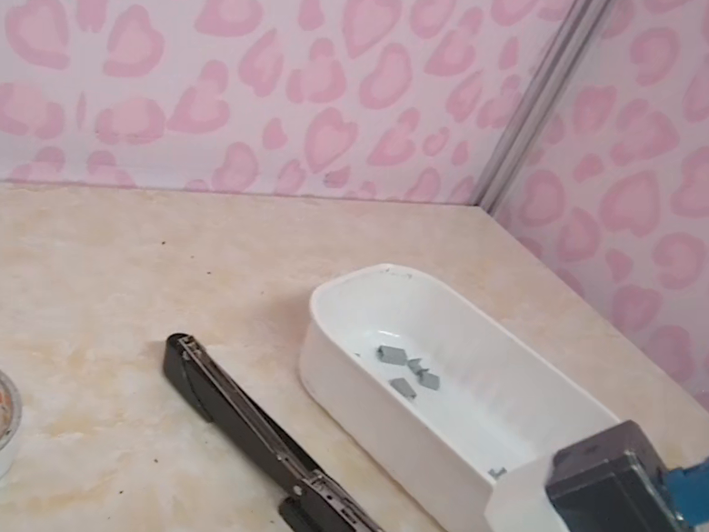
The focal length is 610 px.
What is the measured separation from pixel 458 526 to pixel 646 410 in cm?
33.1

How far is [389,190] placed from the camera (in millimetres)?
891

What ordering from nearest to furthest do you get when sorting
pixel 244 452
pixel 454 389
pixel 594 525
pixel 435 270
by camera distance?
pixel 594 525 < pixel 244 452 < pixel 454 389 < pixel 435 270

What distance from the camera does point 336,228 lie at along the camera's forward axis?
725 mm

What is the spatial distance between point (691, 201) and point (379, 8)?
0.407 meters

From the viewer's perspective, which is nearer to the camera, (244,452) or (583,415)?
(244,452)

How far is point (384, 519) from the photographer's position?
408mm

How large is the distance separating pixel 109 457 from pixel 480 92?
2.247ft

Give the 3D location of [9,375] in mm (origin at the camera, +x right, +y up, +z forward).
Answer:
(-233, -67, 370)

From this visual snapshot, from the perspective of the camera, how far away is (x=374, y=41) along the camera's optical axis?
2.457 ft

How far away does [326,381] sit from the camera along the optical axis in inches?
17.90

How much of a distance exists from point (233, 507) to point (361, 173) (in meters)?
0.549

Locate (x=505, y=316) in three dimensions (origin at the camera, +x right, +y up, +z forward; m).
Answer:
(0.155, -0.057, 0.712)

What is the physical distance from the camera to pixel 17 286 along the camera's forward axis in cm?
44.2

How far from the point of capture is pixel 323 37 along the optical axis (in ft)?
2.327

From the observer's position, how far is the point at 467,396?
1.802ft

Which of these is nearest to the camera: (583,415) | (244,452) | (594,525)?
(594,525)

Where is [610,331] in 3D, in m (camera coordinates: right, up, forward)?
(0.283, -0.078, 0.781)

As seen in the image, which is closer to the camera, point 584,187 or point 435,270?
point 435,270

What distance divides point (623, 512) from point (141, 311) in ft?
1.279

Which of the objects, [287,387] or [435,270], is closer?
[287,387]

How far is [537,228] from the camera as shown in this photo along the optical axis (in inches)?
37.21

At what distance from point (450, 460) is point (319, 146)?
0.473 meters
